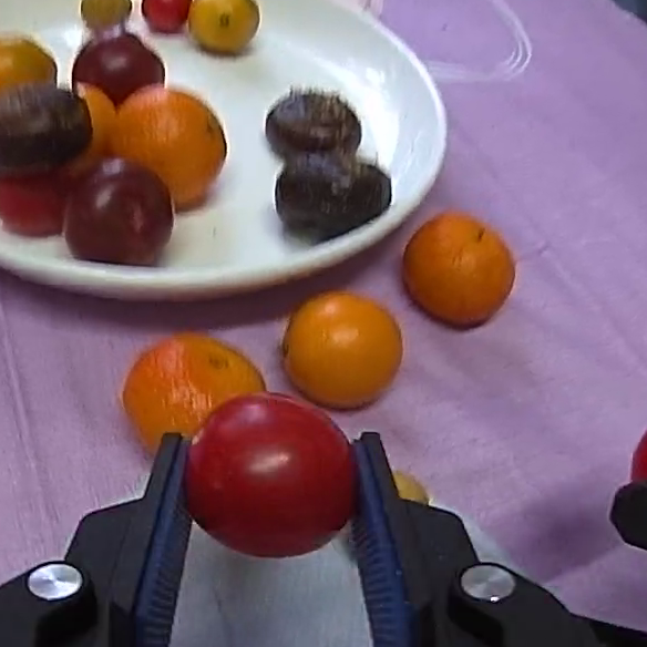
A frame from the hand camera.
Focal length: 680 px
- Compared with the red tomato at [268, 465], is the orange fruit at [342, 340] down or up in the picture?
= up
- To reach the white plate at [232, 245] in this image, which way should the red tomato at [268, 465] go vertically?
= up
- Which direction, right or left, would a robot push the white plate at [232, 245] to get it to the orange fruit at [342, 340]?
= right
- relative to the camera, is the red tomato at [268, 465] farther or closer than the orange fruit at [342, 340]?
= closer
